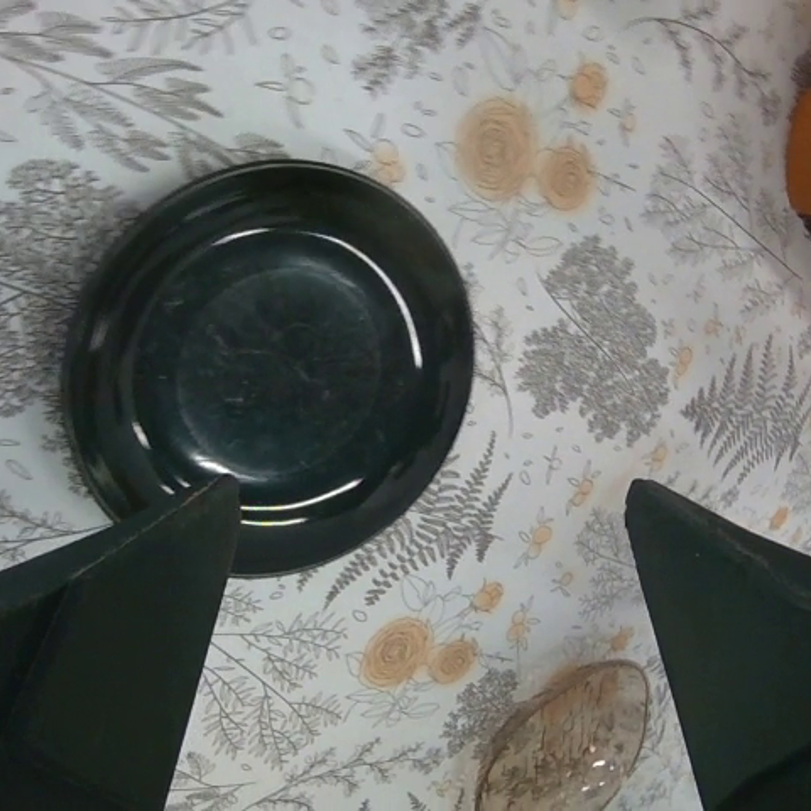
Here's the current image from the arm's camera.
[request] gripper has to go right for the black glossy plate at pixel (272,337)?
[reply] Nope
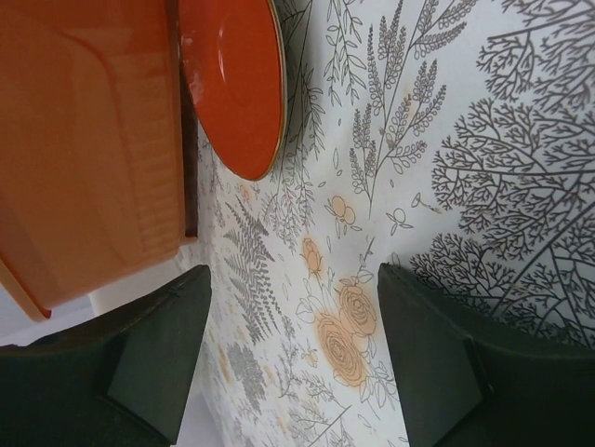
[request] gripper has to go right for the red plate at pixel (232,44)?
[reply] Nope
